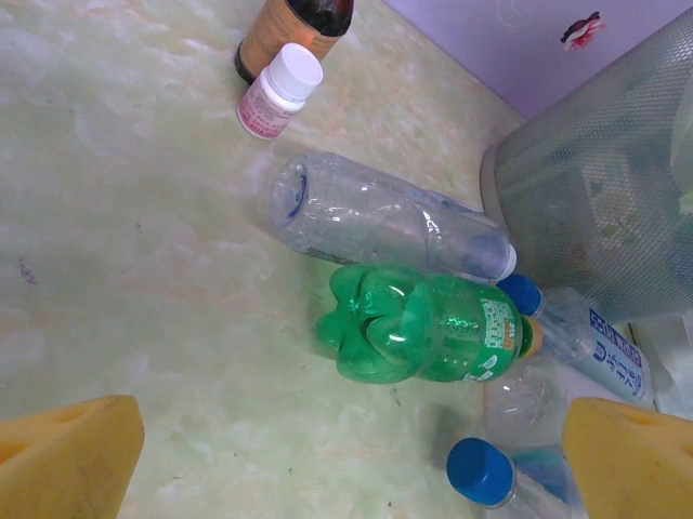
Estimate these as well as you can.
- Which is more compact in actual size, the green plastic bottle @ (401, 323) or the little white-capped vial?
- The little white-capped vial.
- With the green plastic bottle @ (401, 323) as the goal, is the required motion of the little white-capped vial to the left or to the right in the image?
- Right.
- Regarding the picture, is the green plastic bottle @ (401, 323) down or up from the small brown orange-capped bottle @ (314, 24)?
- Down.
- in the photo, does the green plastic bottle @ (401, 323) have to go down or up to get to the little white-capped vial?
- Up.
